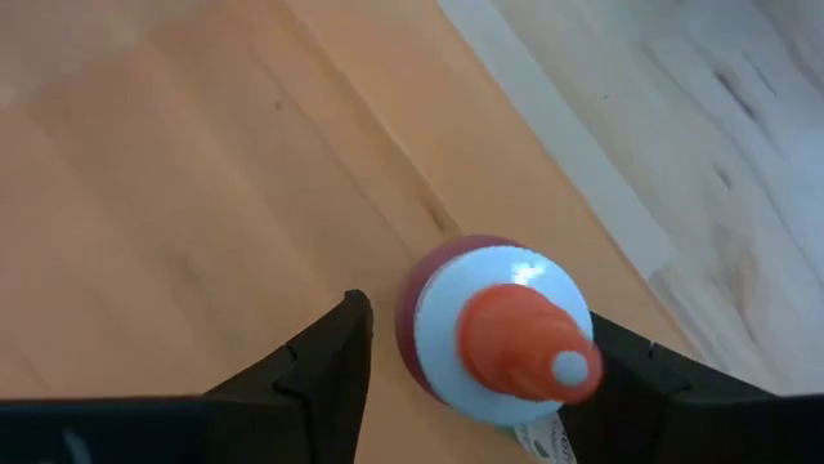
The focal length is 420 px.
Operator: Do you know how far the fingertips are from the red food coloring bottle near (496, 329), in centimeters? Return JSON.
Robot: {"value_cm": 4}
